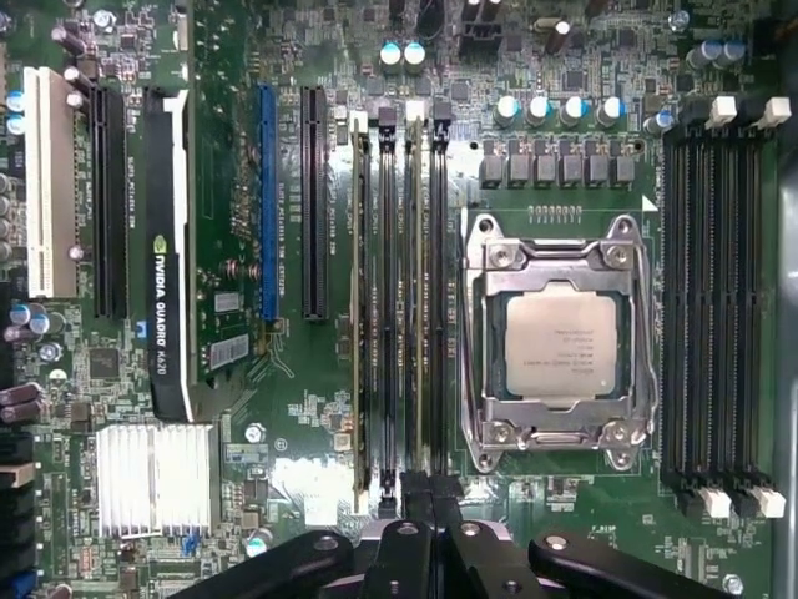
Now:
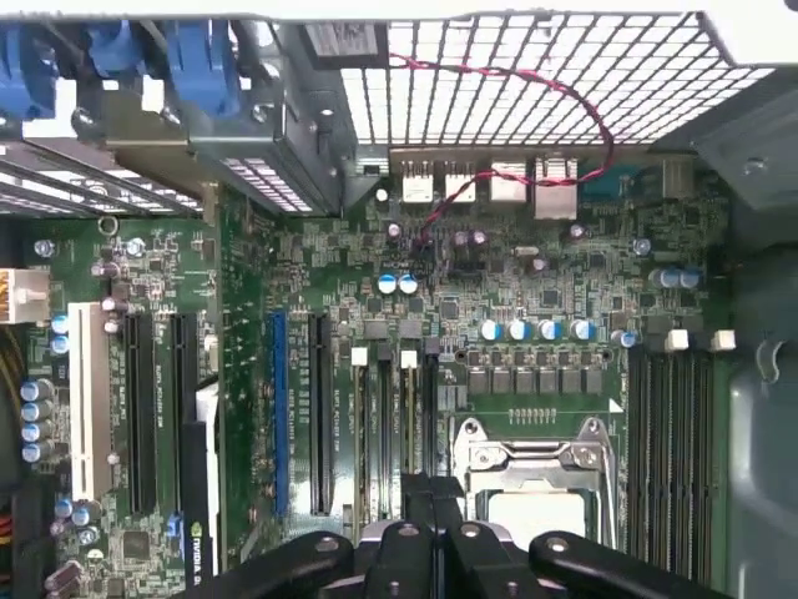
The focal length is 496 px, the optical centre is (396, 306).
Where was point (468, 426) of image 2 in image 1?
[482, 223]
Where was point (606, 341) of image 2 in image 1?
[638, 130]
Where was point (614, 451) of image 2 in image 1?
[648, 255]
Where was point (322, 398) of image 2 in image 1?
[315, 184]
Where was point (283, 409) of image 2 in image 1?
[272, 206]
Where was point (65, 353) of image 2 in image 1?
[21, 134]
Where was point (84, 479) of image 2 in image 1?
[42, 275]
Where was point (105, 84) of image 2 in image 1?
out of view
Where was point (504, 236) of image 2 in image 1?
[522, 9]
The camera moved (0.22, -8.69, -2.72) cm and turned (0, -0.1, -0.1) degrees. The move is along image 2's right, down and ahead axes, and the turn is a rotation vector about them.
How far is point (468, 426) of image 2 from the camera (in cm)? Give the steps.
Same point in image 1: (482, 223)
Lens distortion: small
With the camera's turn undone = (482, 223) rotated by (0, 0.1, 0.1) degrees = (483, 223)
Disparity in y = 223 - 426 = -203 px
Pixels from centre = 223 - 306 = -83 px
Depth = (focal length * move down - pixels from centre * move ahead) / disparity = (496 * (-8.69) - (-83) * (-2.72)) / (-203) = (-4310.24 - 225.76) / (-203) = -4536 / (-203) = 22.3 cm
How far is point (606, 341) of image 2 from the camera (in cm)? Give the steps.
Same point in image 1: (638, 130)
Lens distortion: small
With the camera's turn undone = (638, 130) rotated by (0, 0.1, 0.1) degrees = (639, 130)
Disparity in y = 130 - 341 = -211 px
Pixels from centre = 130 - 306 = -176 px
Depth = (focal length * move down - pixels from centre * move ahead) / disparity = (496 * (-8.69) - (-176) * (-2.72)) / (-211) = (-4310.24 - 478.72) / (-211) = -4788.96 / (-211) = 22.7 cm
